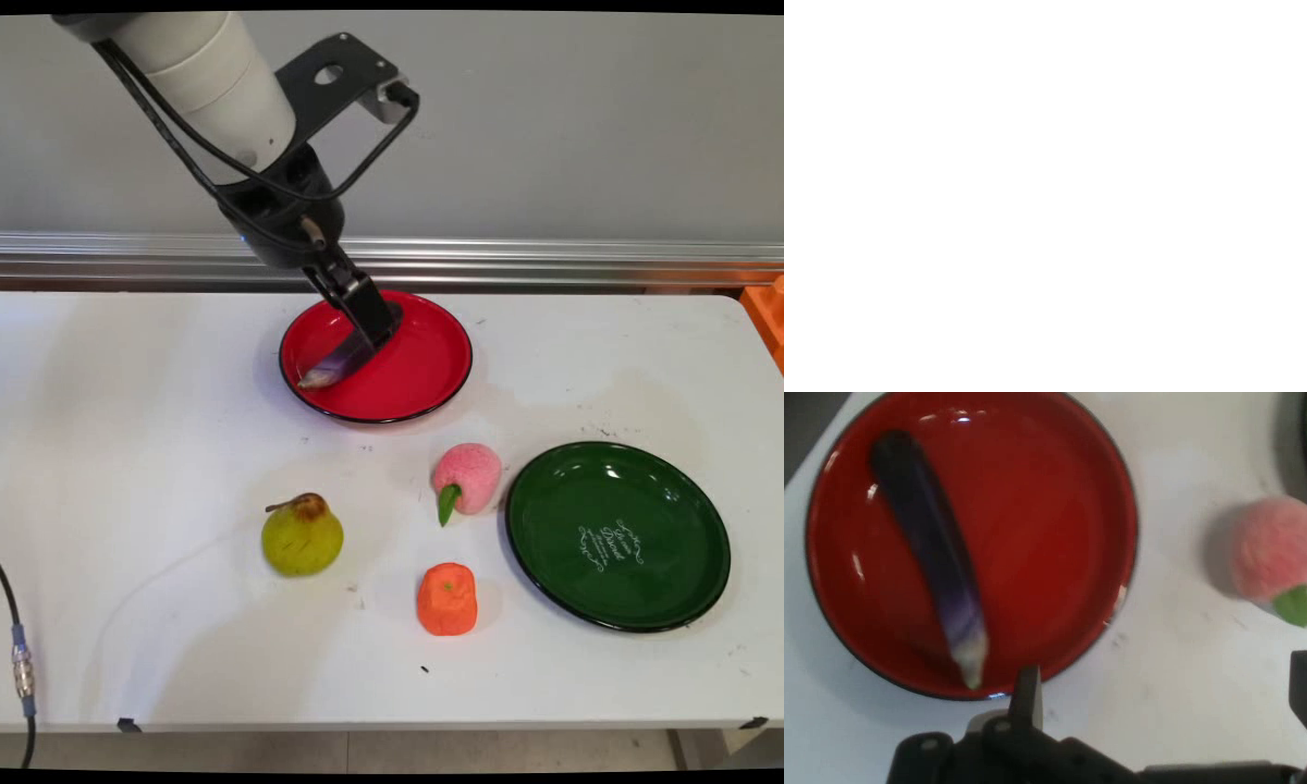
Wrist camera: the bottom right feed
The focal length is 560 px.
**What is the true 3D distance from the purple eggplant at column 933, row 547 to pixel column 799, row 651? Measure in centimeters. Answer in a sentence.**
Measured in 3D, the distance from the purple eggplant at column 933, row 547 to pixel column 799, row 651 is 14.0 centimeters.

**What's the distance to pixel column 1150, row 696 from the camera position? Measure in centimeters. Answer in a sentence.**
Along the camera's viewing axis, pixel column 1150, row 696 is 41.6 centimeters out.

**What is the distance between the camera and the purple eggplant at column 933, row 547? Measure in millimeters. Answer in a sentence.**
The distance between the lens and the purple eggplant at column 933, row 547 is 405 millimeters.

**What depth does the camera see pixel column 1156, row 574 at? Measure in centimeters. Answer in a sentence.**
Pixel column 1156, row 574 is at a depth of 42.6 centimeters.

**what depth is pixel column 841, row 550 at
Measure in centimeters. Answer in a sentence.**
Pixel column 841, row 550 appears at a camera distance of 43.4 centimeters.

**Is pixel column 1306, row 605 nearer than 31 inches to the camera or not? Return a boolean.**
True

